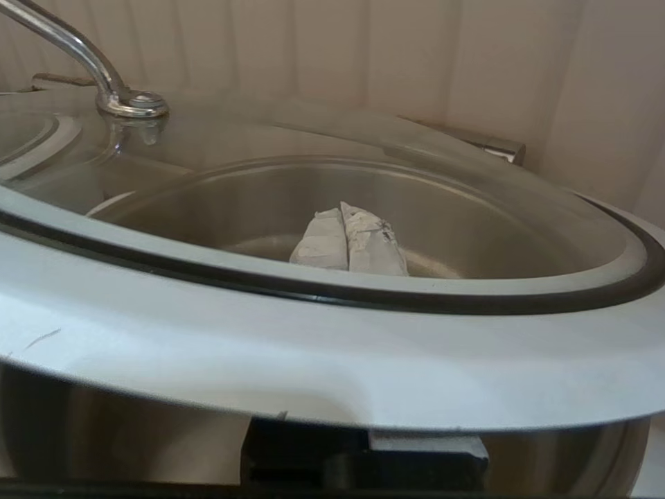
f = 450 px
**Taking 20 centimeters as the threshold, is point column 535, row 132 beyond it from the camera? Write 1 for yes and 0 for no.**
1

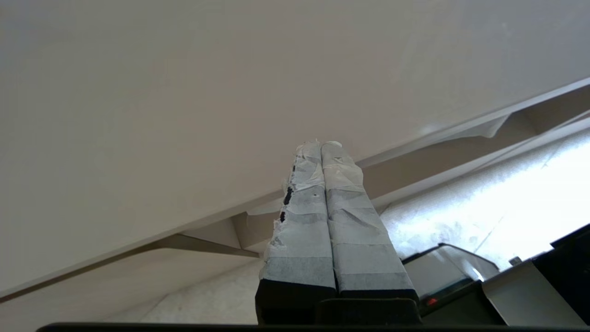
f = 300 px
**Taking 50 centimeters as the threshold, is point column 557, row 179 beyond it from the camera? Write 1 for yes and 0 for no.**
1

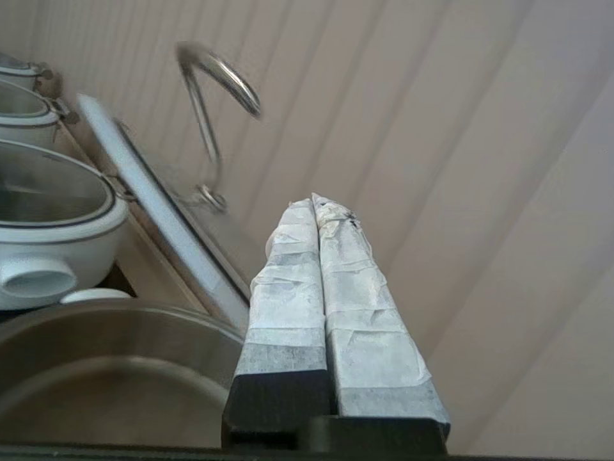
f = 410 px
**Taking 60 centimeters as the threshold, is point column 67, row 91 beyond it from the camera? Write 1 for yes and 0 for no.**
1

